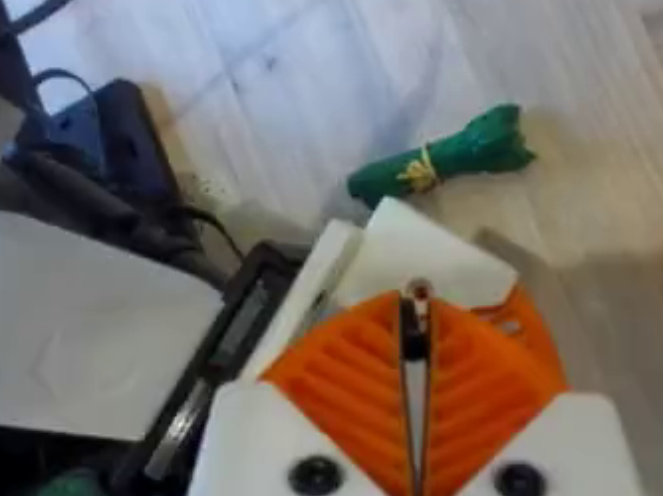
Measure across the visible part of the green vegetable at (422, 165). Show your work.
Physical size: about 9.9 cm
Edge pixels: (347, 191), (521, 133)
Size in pixels = sqrt((521 - 347)^2 + (191 - 133)^2) = 183 px
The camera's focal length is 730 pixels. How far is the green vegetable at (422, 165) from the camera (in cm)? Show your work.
Depth = focal length * physical size / size in pixels = 730 * 9.9 / 183 = 39.5 cm
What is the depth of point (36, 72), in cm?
48.2
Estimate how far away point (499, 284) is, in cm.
23.9
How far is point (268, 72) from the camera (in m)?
0.440
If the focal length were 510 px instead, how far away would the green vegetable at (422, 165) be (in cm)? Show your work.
Depth = focal length * physical size / size in pixels = 510 * 9.9 / 183 = 27.6 cm
